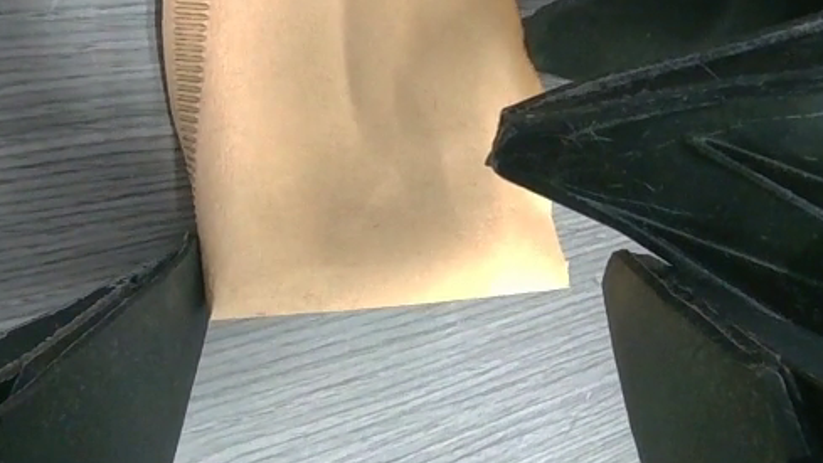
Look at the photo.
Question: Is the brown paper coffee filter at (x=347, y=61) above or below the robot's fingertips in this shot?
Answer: Above

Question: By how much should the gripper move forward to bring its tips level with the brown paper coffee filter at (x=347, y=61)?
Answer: 1.5 in

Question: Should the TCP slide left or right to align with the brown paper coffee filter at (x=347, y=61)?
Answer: Left

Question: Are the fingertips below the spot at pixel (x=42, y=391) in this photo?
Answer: No

